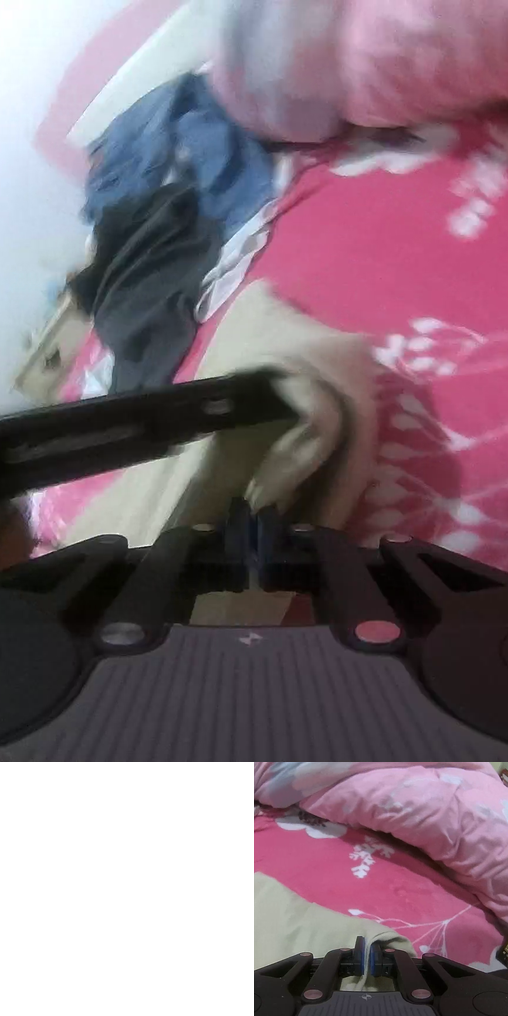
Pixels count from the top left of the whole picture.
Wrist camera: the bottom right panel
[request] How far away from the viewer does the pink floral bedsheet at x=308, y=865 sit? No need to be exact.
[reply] 31 centimetres
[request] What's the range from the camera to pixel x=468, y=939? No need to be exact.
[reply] 29 centimetres
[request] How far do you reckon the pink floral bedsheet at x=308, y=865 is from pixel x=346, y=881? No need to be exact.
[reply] 8 centimetres
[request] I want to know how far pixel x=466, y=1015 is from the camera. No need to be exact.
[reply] 5 centimetres
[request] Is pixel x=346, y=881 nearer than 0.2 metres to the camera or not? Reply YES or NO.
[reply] NO
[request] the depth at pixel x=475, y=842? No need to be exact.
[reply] 26 centimetres
